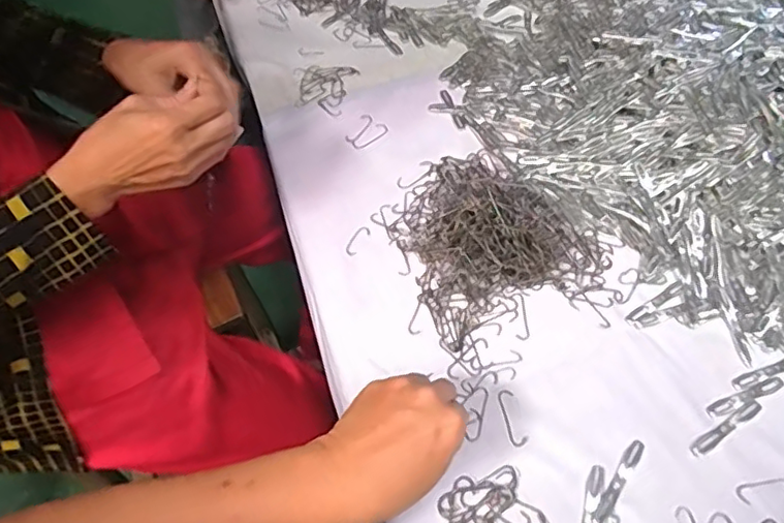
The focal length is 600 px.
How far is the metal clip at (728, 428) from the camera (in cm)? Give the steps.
Endpoints: (693, 452), (758, 402)
Actual size ≈ 6.4 cm
Apparent size = √((758 - 693)² + (452 - 402)²) = 82 px
Distance = focal length × actual size / apparent size = 600 × 6.4 / 82 = 46.8 cm
